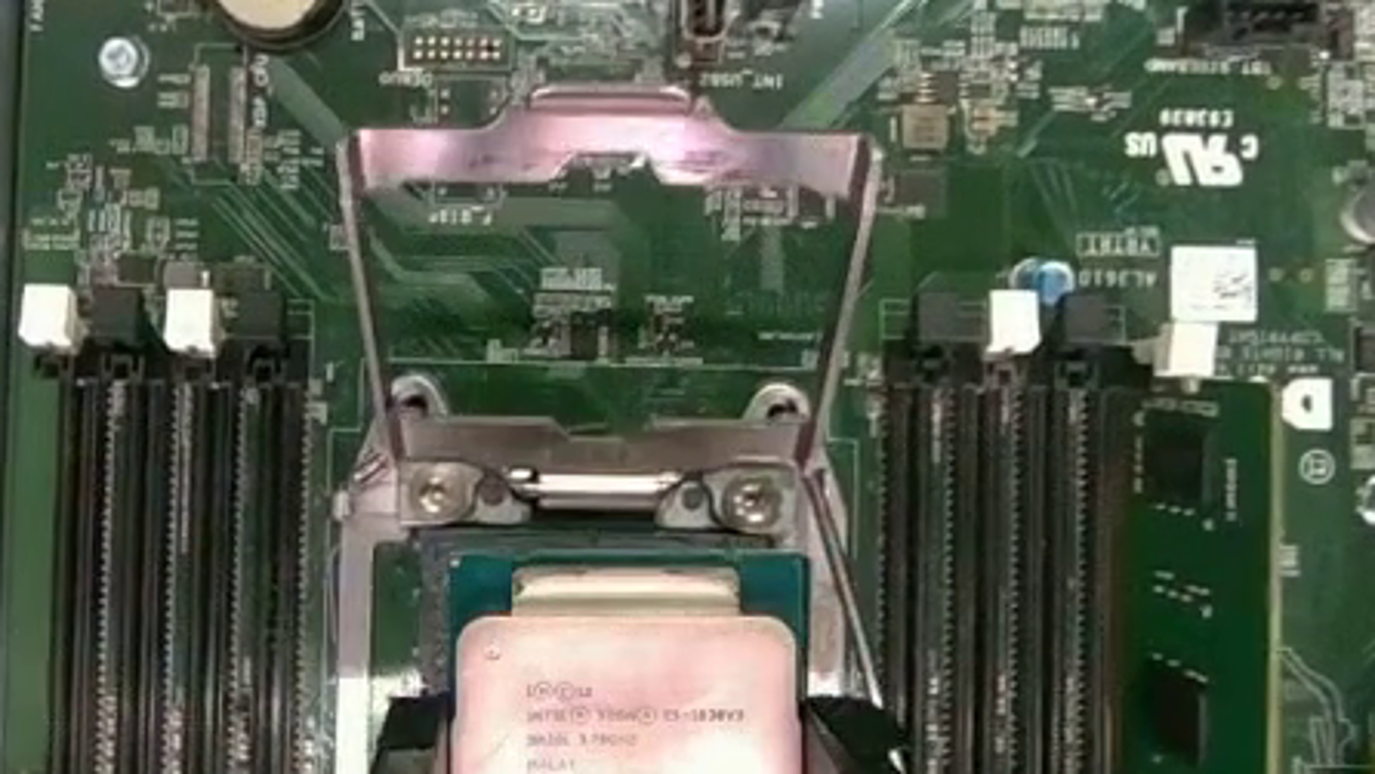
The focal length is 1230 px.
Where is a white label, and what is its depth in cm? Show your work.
Pixel: (1216, 279)
Edges: (1169, 285), (1256, 285)
Size in pixels = 1256 - 1169 = 87 px
Actual size ≈ 1.3 cm
Depth = focal length * actual size / size in pixels = 1230 * 1.3 / 87 = 18.4 cm
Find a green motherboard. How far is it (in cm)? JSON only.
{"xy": [1194, 581], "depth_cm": 16.2}
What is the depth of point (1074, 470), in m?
0.18
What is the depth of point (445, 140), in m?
0.18
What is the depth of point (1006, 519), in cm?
18.2
